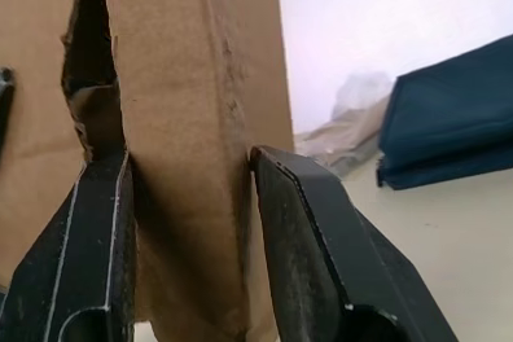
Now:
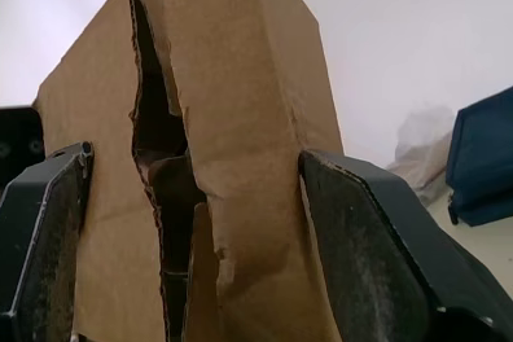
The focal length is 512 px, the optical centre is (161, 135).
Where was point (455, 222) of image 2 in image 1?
[380, 184]
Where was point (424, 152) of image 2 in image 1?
[359, 114]
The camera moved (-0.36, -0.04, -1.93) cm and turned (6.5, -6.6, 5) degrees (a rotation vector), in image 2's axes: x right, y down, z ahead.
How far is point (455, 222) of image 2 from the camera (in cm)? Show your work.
Same point in image 1: (380, 184)
Lens distortion: small
Without the rotation = (380, 184) rotated by (-6.5, 6.6, -5) degrees = (464, 225)
Disparity in x = 464 - 455 = 9 px, too small to triangulate
Depth by eye ≈ 52.1 cm
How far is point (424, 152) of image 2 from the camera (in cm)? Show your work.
Same point in image 1: (359, 114)
Lens distortion: small
Without the rotation = (359, 114) rotated by (-6.5, 6.6, -5) degrees = (430, 152)
Disparity in x = 430 - 424 = 6 px, too small to triangulate
Depth by eye ≈ 65.5 cm
